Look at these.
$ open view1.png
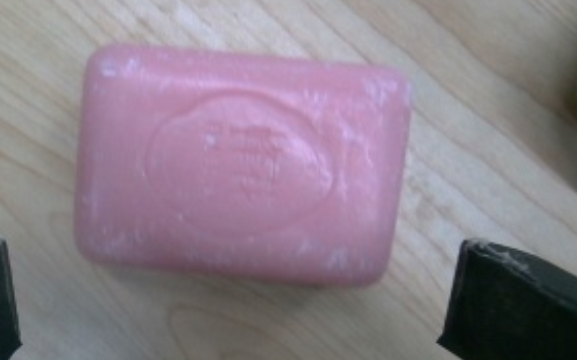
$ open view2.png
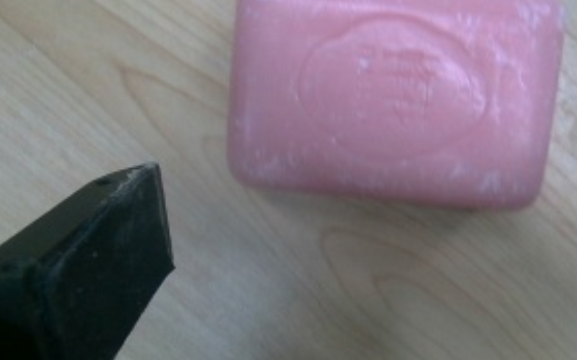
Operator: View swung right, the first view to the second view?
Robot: no
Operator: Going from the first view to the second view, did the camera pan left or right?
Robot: left
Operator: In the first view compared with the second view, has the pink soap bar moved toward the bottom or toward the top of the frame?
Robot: toward the bottom
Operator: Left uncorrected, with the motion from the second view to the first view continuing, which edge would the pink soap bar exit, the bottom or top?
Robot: bottom
